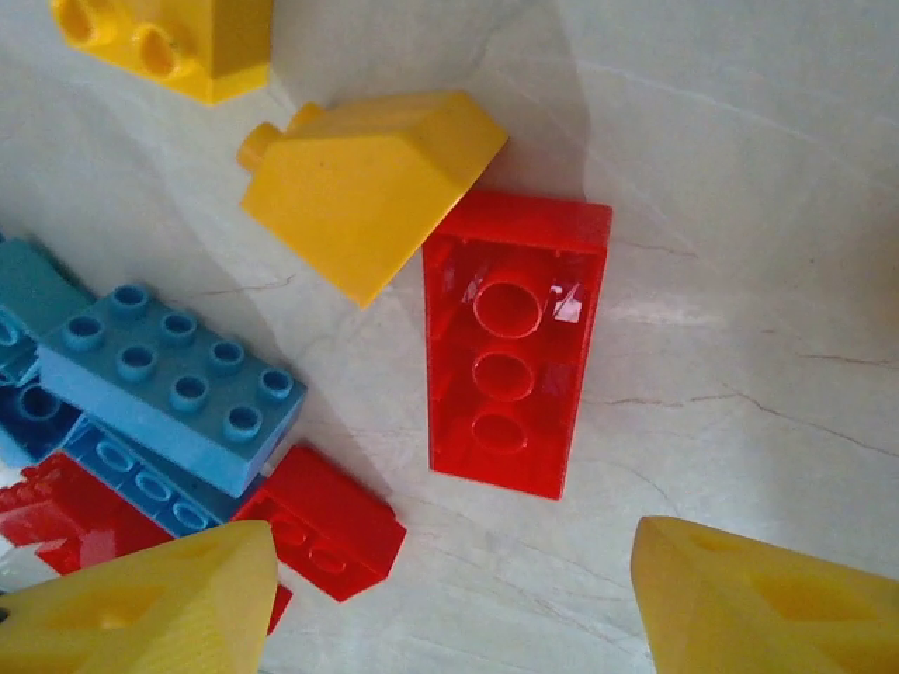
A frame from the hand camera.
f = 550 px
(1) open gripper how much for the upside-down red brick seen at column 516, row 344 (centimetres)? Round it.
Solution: 3 centimetres
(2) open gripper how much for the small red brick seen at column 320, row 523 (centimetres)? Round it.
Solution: 5 centimetres
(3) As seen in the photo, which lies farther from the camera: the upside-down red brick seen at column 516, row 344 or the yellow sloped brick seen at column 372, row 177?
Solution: The upside-down red brick
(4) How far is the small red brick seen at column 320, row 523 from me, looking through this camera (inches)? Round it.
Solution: 7 inches
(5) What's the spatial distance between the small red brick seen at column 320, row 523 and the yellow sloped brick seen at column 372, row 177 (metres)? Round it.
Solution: 0.12 metres
